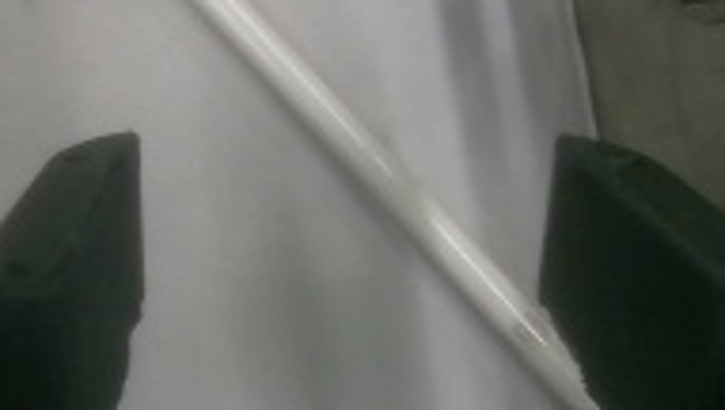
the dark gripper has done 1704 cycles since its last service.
Question: What depth does the camera see the surface at column 134, row 271 at?
Answer: 95 mm.

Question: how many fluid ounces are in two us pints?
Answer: there are 32 us fluid ounces in two us pints.

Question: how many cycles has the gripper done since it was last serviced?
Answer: it's done 1704 cycles since its last service.

Question: Can you see whether the surface at column 594, row 320 or the white chopstick seen at column 320, row 111 is farther from the camera?
Answer: The white chopstick seen at column 320, row 111.

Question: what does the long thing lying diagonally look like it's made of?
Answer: glossy plastic, most likely

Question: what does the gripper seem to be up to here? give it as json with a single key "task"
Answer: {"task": "reaching to grasp a thin white rod"}

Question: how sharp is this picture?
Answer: pretty blurry and grainy

